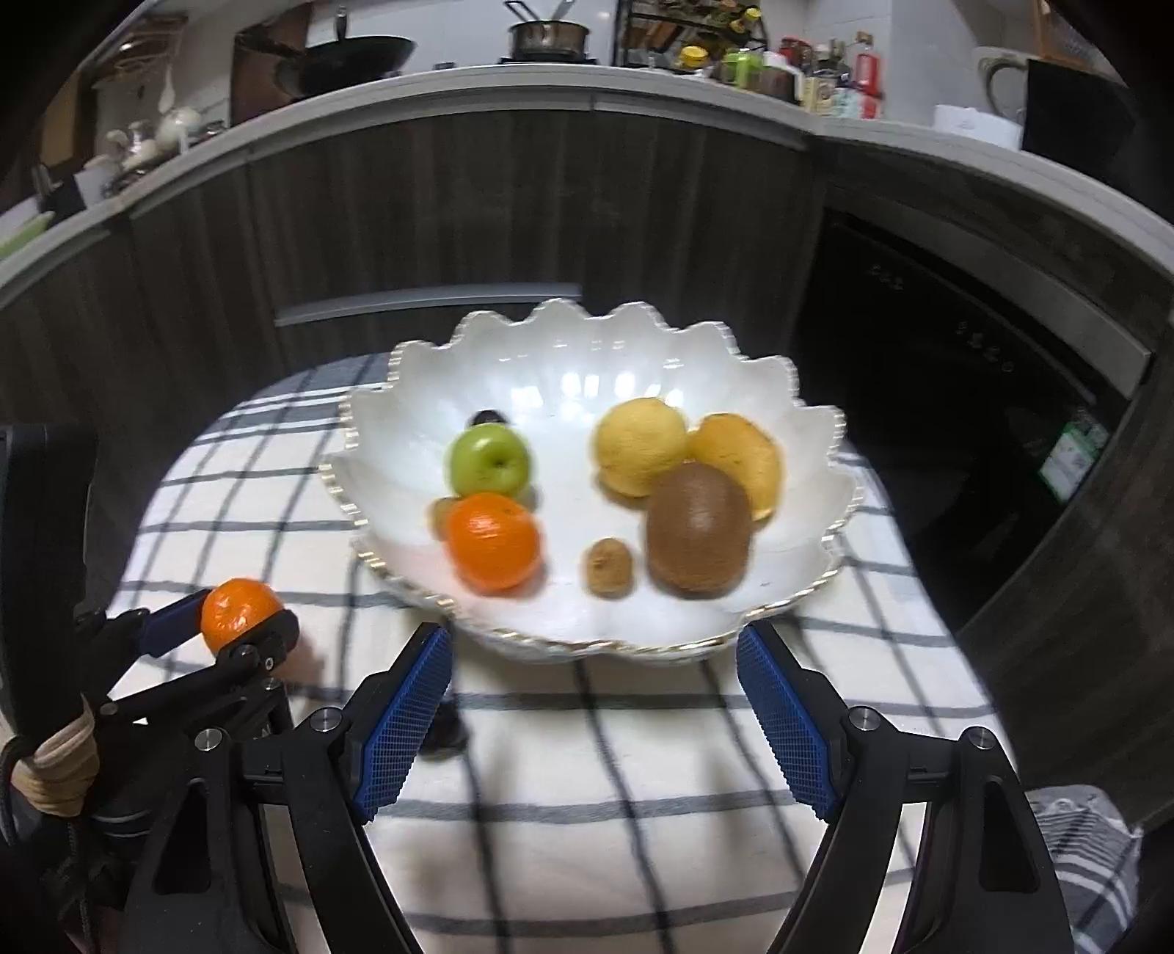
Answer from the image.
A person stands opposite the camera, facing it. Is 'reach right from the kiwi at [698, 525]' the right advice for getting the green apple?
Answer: yes
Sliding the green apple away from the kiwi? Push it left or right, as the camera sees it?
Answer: left
